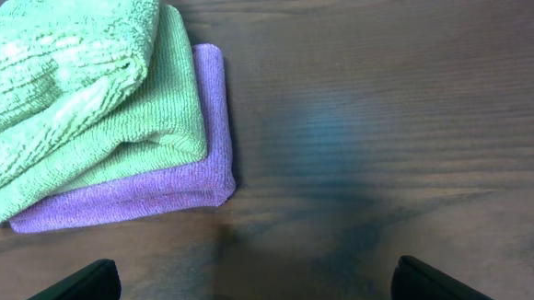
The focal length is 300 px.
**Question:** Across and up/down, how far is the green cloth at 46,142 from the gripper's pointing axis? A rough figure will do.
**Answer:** 9 centimeters to the left, 2 centimeters up

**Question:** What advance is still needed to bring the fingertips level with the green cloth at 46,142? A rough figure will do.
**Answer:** 6 centimeters

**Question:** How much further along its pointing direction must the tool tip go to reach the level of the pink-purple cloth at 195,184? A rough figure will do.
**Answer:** 8 centimeters

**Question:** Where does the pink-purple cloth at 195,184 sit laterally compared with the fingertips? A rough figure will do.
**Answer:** 3 centimeters to the left

